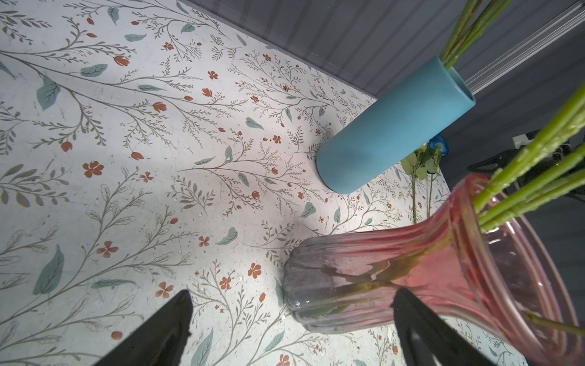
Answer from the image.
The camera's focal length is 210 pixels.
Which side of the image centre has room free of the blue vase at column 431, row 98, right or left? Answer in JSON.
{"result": "left"}
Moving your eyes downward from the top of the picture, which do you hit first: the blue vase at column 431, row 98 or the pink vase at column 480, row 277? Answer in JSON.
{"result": "the blue vase"}
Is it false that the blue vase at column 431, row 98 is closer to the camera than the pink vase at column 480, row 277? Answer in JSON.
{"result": "yes"}
